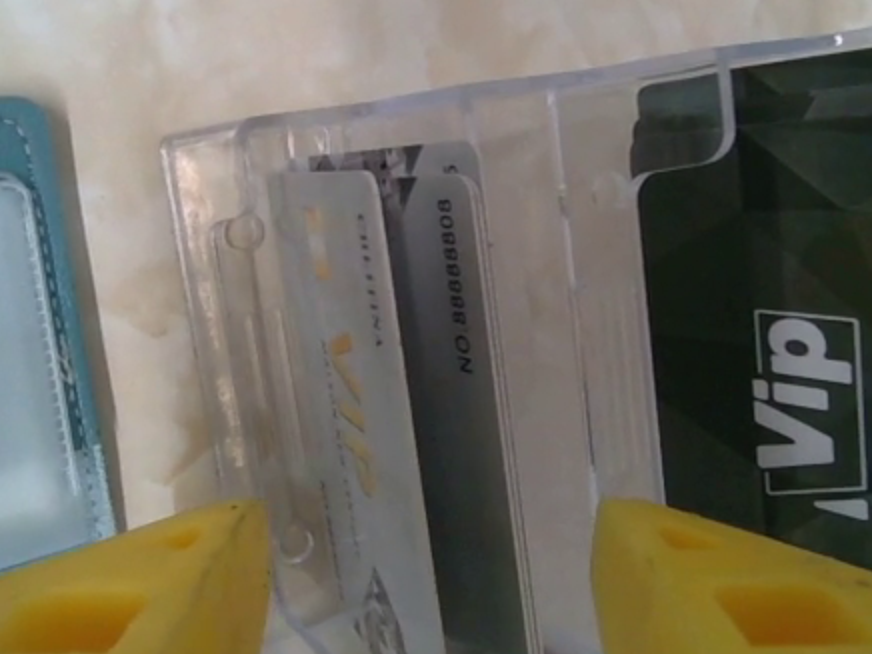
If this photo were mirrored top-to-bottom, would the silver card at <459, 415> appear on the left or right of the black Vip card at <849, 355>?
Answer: Left
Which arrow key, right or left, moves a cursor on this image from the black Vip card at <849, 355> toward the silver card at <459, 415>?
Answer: Left
